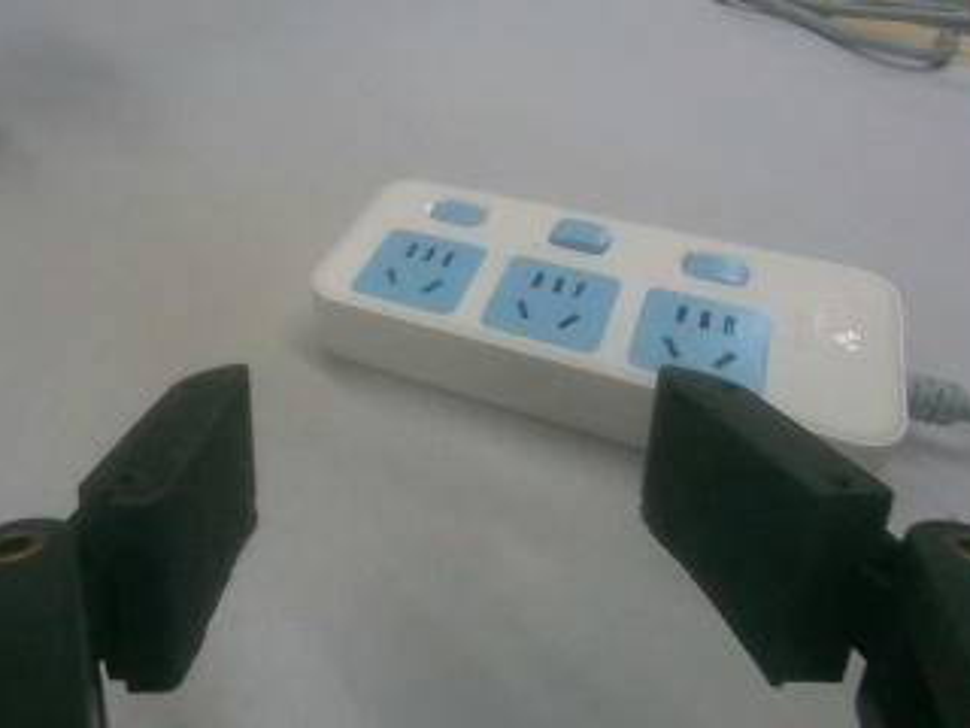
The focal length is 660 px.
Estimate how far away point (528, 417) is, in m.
0.20
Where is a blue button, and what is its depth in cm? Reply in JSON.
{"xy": [583, 235], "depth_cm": 21.1}
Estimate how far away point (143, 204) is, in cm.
29.4
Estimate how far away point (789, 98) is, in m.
0.33
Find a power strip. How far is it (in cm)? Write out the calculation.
Position in the image: (519, 301)
Opposite edges: (319, 268), (903, 390)
Size in the image = sqrt((903 - 319)**2 + (390 - 268)**2) = 597 px
Physical size ~ 16.6 cm
Distance from the camera = focal length * physical size / size in the image = 660 * 16.6 / 597 = 18.4 cm
